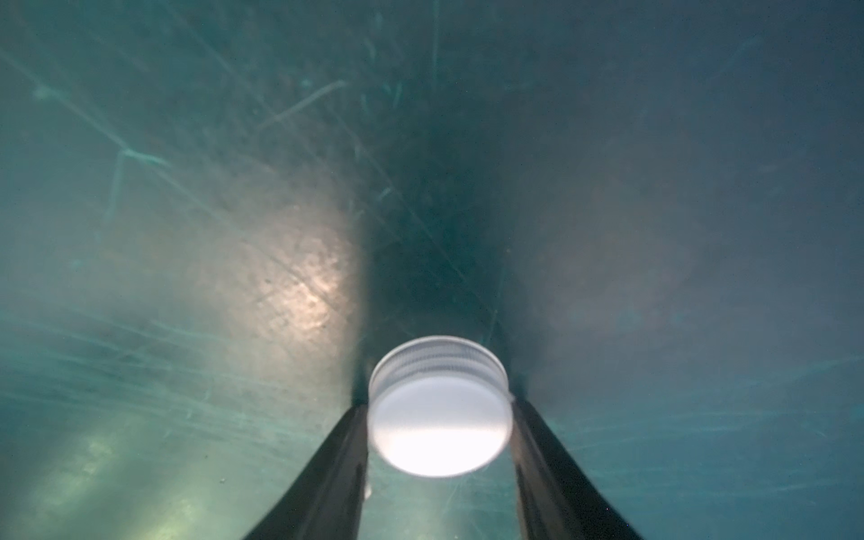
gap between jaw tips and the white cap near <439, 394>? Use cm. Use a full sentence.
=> The distance from the fingertips to the white cap near <439, 394> is 2.7 cm.
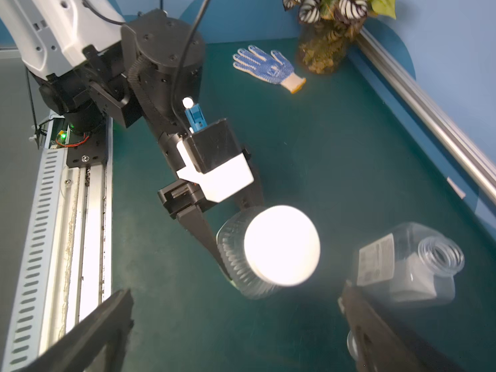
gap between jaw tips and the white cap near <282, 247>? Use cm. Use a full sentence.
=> The distance from the fingertips to the white cap near <282, 247> is 3.2 cm.
